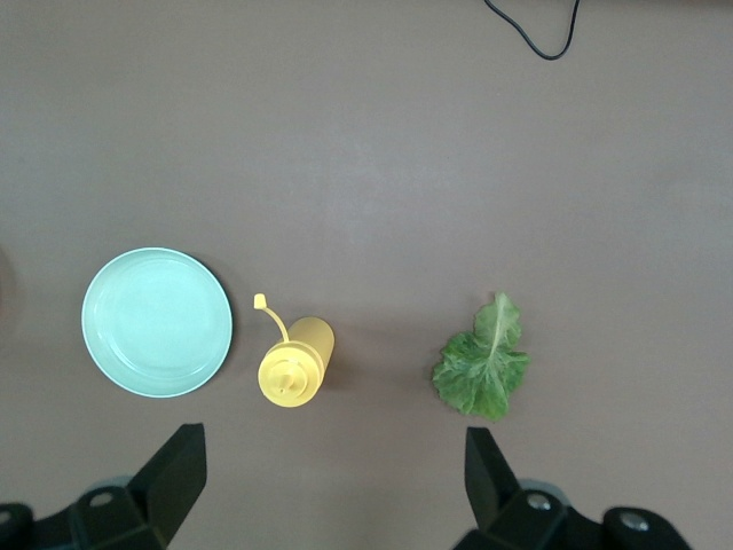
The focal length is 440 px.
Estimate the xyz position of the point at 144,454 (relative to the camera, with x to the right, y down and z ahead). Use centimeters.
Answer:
(-31.4, 24.9, 61.6)

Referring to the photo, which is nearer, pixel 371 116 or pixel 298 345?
pixel 298 345

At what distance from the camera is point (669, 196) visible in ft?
1.880

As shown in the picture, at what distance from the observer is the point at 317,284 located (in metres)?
0.591

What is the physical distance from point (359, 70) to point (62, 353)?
1.818 ft

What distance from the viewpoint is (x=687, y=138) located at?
567 millimetres

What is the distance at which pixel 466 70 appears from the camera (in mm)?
564

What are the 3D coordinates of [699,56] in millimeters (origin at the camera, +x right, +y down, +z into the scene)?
(419, -280, 558)

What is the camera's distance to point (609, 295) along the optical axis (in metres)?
0.586

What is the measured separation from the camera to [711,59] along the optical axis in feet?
1.831

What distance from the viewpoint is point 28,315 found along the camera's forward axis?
1.974 ft

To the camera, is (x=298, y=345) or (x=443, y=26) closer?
(x=298, y=345)

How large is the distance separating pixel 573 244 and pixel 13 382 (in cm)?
78.7

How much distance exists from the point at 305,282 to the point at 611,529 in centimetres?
51.7

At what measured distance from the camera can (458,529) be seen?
61.7 centimetres

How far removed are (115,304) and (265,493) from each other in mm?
331

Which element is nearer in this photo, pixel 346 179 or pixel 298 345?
pixel 298 345

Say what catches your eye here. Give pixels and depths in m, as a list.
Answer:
- lettuce (481,364): 0.578 m
